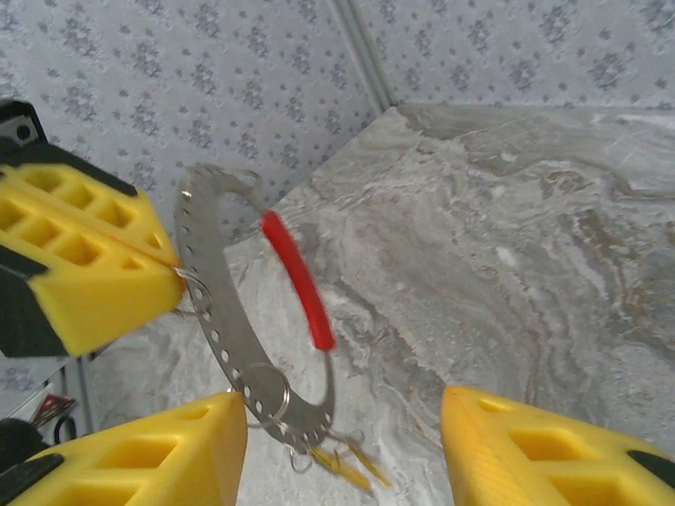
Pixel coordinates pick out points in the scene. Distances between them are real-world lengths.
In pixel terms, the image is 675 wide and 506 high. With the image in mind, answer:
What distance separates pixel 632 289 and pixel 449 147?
348 millimetres

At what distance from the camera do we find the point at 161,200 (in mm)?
683

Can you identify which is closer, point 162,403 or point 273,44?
point 162,403

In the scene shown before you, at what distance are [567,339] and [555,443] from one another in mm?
298

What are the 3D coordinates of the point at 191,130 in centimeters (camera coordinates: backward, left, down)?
(-67.8, 24.4, -20.4)

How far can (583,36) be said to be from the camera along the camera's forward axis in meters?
0.505

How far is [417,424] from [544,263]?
0.194m

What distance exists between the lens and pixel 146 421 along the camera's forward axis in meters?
0.077

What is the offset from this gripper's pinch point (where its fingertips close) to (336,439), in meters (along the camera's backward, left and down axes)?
(-0.240, 0.003, 0.115)

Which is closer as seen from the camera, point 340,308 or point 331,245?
point 340,308

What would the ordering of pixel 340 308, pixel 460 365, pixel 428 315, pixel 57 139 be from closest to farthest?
pixel 460 365 < pixel 428 315 < pixel 340 308 < pixel 57 139

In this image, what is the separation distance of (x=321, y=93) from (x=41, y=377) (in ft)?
2.264

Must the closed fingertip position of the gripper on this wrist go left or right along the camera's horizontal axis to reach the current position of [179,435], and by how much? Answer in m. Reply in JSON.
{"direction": "left", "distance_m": 0.029}

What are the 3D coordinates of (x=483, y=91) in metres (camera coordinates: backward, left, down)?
(-0.675, -0.238, -0.268)

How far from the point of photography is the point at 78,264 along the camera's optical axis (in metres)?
0.126

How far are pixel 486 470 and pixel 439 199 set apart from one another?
492 millimetres

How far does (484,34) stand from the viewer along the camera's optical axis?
23.72 inches

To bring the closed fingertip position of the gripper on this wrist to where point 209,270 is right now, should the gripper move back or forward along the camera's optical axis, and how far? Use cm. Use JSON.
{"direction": "forward", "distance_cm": 5.4}

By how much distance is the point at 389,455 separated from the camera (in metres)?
0.327

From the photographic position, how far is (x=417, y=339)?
0.395 m

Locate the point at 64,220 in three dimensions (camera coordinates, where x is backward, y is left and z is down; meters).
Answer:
(-0.126, 0.085, -0.010)

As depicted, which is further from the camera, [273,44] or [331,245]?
[273,44]

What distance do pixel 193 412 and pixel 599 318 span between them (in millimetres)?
345

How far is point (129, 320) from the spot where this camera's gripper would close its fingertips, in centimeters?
8.0

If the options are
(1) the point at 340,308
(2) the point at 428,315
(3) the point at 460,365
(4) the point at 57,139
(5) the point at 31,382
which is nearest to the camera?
(3) the point at 460,365

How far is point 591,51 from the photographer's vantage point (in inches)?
20.07

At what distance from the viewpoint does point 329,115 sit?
818 millimetres
